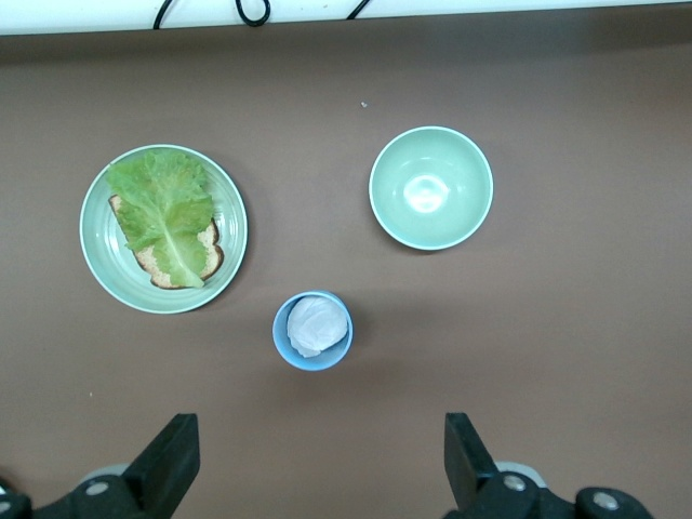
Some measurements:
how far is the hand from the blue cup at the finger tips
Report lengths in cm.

27.7 cm.

